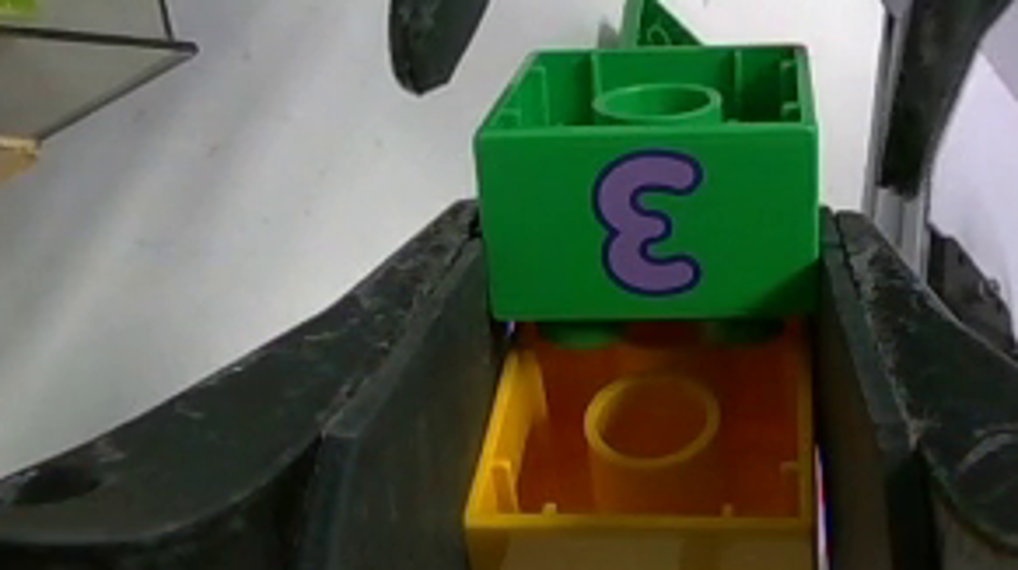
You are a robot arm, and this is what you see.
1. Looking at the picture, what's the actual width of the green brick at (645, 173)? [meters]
0.031 meters wide.
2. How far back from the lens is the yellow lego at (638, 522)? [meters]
0.119 meters.
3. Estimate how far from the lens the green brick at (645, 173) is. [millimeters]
I'd say 126 millimeters.
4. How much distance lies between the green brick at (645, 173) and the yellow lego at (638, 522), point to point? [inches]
About 1.2 inches.
